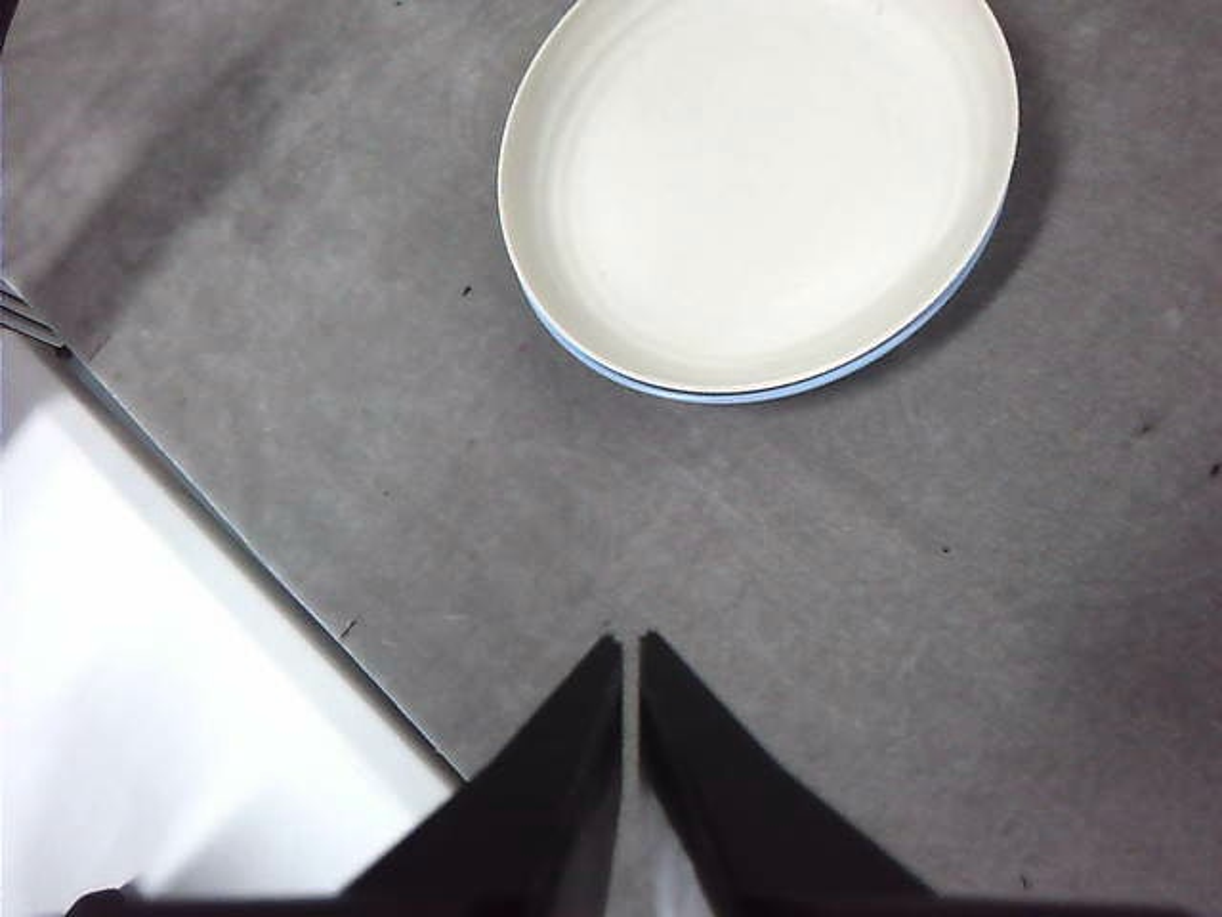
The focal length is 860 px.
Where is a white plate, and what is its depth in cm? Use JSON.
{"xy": [753, 186], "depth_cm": 35.8}
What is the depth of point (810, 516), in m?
0.321
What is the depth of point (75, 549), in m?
0.414
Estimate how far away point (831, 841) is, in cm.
7.3
